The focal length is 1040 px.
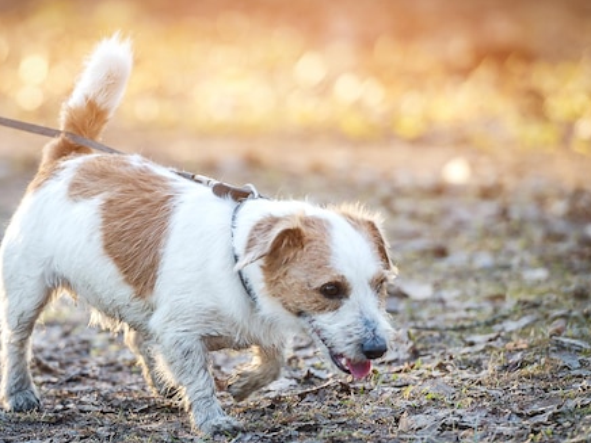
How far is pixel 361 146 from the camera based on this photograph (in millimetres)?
12301

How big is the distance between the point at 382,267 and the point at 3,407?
214 centimetres

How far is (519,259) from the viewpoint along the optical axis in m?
7.50

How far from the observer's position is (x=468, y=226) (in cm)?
858

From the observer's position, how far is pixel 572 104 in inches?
521

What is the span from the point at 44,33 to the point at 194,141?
26.3 feet

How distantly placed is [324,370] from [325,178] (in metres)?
5.19

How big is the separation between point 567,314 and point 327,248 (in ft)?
6.82

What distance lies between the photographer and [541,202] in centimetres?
923

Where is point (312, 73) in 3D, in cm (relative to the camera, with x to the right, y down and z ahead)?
(26, -225, 1597)

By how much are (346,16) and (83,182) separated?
1542 centimetres

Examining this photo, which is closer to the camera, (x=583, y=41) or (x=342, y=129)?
(x=342, y=129)

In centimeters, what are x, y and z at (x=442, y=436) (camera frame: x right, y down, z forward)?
(60, 89, 431)

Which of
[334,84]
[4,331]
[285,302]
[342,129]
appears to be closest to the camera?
[285,302]

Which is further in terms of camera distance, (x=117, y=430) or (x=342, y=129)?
(x=342, y=129)

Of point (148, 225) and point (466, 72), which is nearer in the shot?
point (148, 225)

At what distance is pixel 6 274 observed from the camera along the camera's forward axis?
5347mm

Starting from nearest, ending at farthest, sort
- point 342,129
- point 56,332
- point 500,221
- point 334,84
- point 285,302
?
point 285,302
point 56,332
point 500,221
point 342,129
point 334,84

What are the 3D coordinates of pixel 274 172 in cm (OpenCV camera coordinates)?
(-22, -51, 1088)

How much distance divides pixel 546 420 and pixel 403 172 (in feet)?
21.4

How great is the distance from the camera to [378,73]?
52.1ft

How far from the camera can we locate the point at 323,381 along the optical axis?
214 inches

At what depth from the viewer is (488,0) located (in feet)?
67.9
